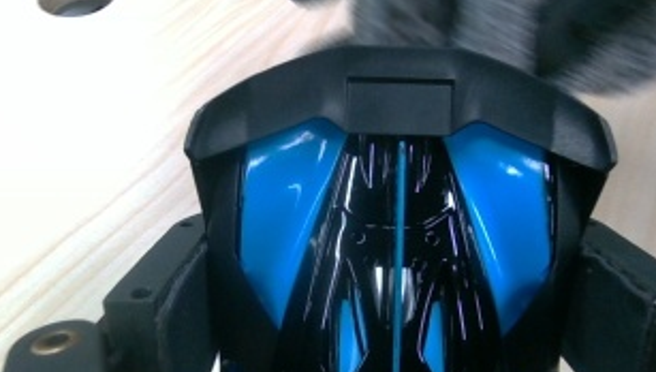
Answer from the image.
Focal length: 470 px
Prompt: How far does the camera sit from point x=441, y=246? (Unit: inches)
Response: The z-distance from the camera to point x=441, y=246 is 3.0 inches.

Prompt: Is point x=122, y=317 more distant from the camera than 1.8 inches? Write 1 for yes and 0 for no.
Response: 1

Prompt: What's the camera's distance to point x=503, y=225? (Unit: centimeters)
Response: The distance between the lens and point x=503, y=225 is 7.4 centimeters.

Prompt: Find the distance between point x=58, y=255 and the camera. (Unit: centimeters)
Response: The range from the camera to point x=58, y=255 is 20.9 centimeters.

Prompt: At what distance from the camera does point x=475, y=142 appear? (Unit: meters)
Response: The camera sees point x=475, y=142 at a depth of 0.073 meters.

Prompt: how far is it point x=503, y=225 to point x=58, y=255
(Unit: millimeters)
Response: The actual distance between point x=503, y=225 and point x=58, y=255 is close to 203 millimeters.

